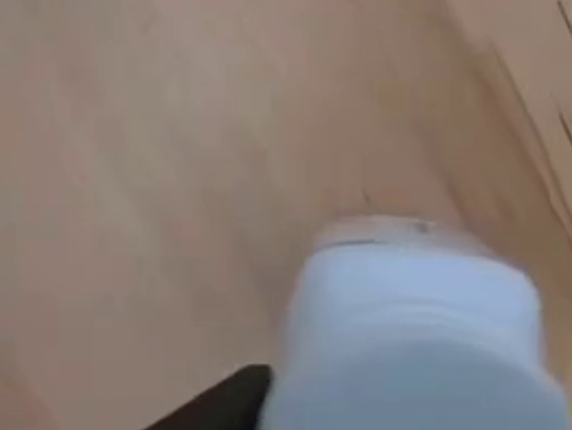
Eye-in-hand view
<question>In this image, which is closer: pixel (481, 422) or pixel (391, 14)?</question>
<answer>pixel (481, 422)</answer>
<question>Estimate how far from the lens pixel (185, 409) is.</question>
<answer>8.9 cm</answer>
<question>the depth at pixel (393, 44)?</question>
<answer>15.3 cm</answer>
